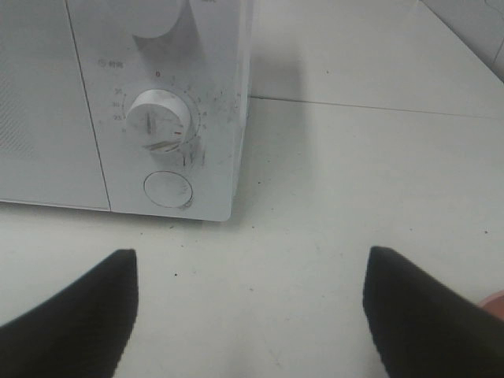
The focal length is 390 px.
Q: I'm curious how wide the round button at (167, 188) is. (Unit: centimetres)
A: 3.5 cm
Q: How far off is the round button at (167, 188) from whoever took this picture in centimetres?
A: 28.9 cm
